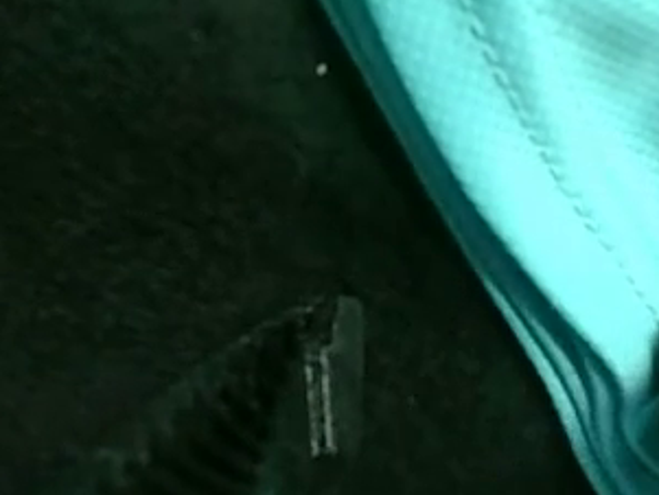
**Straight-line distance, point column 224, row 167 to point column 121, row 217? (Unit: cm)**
1.5 centimeters

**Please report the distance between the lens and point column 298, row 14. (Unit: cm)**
12.5 centimeters

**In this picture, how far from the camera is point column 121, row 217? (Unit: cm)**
13.2 centimeters

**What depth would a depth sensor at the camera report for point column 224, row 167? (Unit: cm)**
13.1 centimeters

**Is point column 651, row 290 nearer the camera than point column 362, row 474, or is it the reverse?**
Point column 651, row 290

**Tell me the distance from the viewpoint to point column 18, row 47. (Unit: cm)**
12.4 centimeters

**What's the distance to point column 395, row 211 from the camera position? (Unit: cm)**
13.4 centimeters

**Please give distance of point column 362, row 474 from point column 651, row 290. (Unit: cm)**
5.0 centimeters

